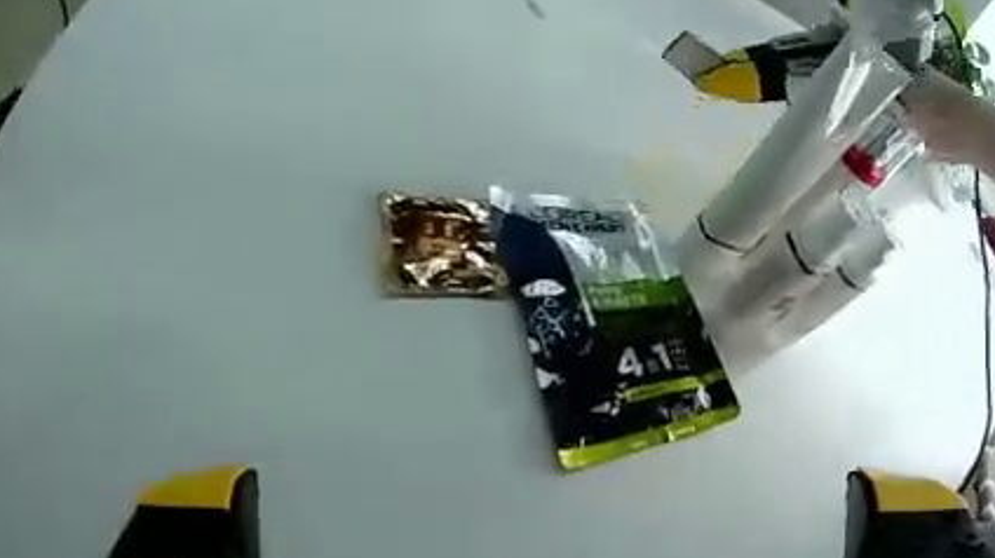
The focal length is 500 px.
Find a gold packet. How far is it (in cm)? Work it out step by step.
Location: (437, 237)
Endpoints: (386, 245), (493, 245)
Size in pixels = 493 - 386 = 107 px
Actual size ≈ 5.7 cm
Depth = focal length · actual size / size in pixels = 500 · 5.7 / 107 = 26.6 cm
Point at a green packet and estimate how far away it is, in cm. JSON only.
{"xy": [630, 373], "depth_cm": 24.7}
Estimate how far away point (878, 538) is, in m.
0.070
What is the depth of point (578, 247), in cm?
28.4
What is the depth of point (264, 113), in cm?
25.0
